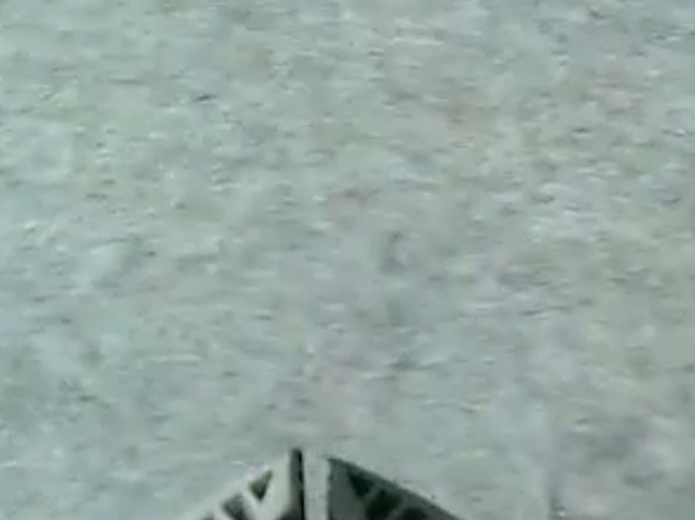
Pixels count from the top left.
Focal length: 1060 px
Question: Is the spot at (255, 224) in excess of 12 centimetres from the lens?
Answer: yes

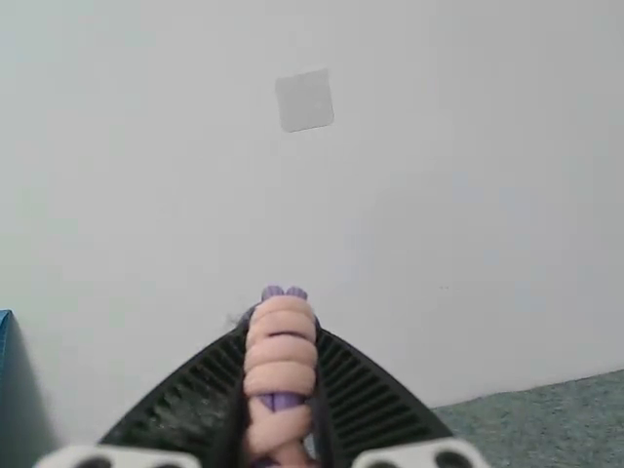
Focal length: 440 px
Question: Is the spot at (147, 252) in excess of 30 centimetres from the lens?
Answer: yes

